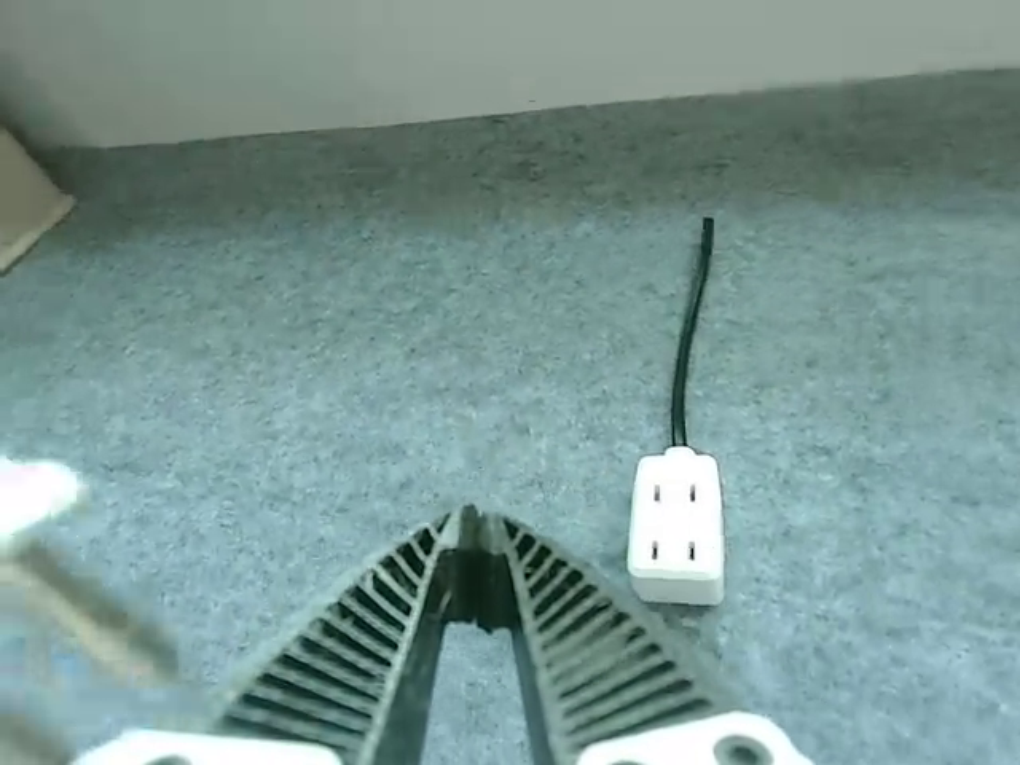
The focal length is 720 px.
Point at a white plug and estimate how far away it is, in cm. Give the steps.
Pixel: (678, 542)
Endpoints: (676, 447), (676, 603)
Span in the image = 603 - 447 = 156 px
Physical span ≈ 5.3 cm
Distance = focal length × physical span / span in the image = 720 × 5.3 / 156 = 24.5 cm
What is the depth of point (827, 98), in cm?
39.0
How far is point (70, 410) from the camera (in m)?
0.369
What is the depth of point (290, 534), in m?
0.289
